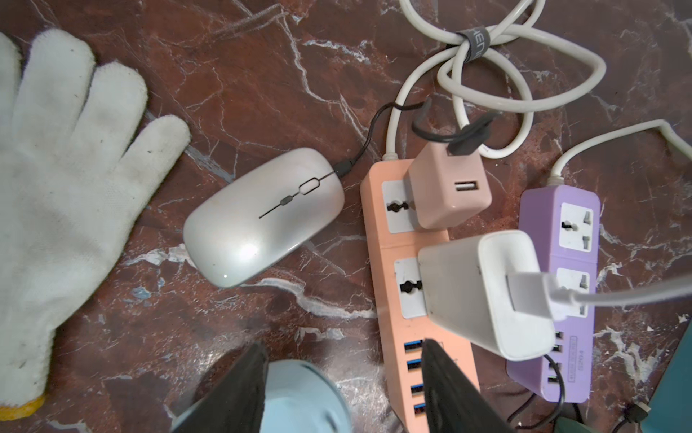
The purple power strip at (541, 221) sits 20.3 centimetres from the gripper's fingertips.
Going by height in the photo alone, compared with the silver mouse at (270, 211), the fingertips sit lower.
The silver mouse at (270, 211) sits 9.4 centimetres from the gripper's fingertips.
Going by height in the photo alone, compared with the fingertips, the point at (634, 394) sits lower.
